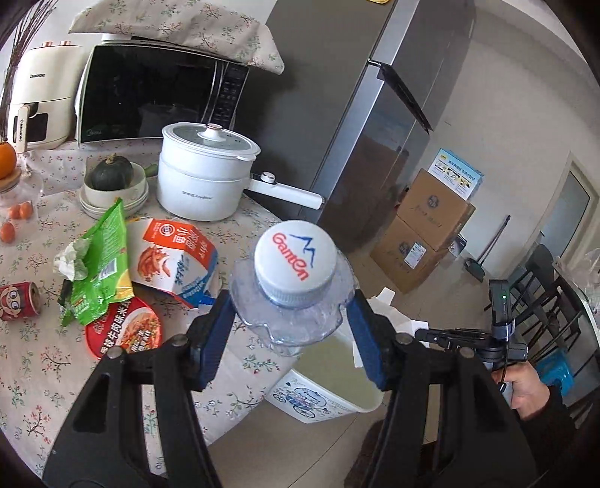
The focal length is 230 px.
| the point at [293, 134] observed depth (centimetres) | 70 |
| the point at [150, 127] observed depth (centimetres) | 47 |
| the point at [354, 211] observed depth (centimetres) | 89 |
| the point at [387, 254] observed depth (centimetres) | 123 |
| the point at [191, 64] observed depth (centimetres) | 42 |
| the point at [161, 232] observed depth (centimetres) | 32 |
